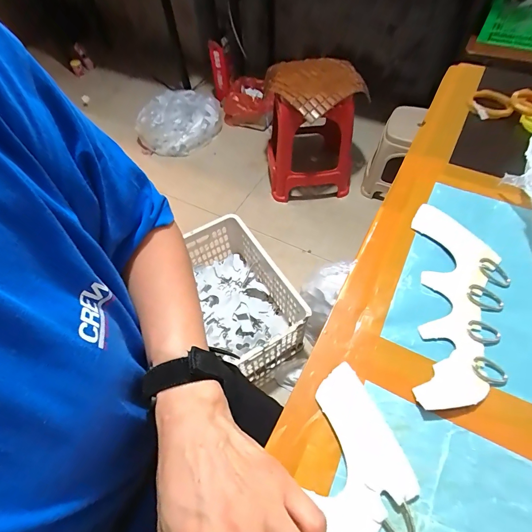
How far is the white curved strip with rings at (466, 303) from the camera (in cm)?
30.3
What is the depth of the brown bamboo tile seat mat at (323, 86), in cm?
115.3
